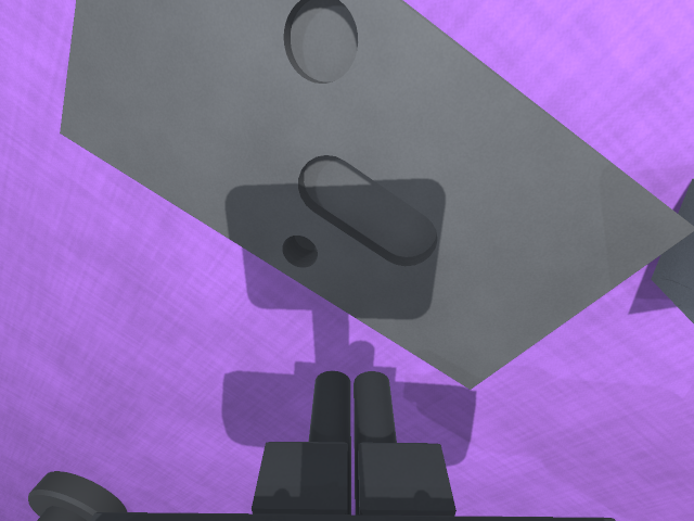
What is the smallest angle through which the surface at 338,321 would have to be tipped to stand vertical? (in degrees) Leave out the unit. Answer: 90
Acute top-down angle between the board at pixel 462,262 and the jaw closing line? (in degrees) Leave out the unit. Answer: 32
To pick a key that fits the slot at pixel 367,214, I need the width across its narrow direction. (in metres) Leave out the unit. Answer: 0.023
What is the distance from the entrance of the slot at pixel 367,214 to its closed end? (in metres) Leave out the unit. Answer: 0.007
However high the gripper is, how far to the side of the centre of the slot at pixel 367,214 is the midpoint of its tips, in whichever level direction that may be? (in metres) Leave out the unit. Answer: 0.053
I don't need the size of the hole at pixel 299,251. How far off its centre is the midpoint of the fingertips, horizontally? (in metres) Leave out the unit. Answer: 0.043
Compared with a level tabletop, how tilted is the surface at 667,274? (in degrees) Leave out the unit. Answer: 90
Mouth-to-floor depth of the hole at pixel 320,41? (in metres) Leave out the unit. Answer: 0.006
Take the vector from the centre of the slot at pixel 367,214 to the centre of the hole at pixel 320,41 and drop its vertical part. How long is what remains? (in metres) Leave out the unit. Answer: 0.055
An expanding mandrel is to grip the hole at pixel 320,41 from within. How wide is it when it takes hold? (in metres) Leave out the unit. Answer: 0.022
